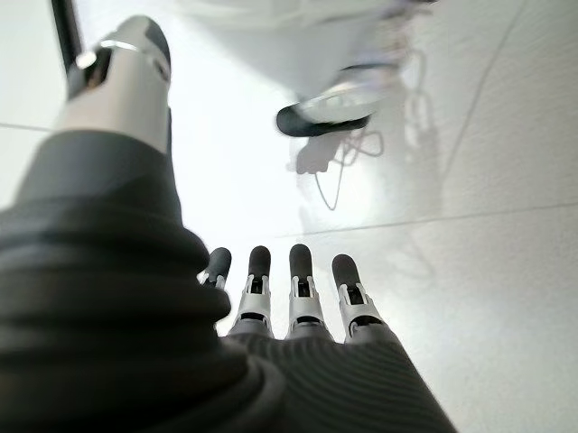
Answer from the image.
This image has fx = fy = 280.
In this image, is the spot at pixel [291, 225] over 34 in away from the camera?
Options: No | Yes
No

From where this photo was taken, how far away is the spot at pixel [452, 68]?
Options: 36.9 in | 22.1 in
22.1 in

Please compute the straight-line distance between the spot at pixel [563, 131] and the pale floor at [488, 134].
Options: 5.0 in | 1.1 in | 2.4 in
5.0 in

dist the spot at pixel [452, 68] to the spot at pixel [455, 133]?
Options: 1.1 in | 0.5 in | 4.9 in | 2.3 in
4.9 in

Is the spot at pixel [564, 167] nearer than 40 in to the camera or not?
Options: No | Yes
Yes

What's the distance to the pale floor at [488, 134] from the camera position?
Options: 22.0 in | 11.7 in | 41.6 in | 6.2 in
22.0 in

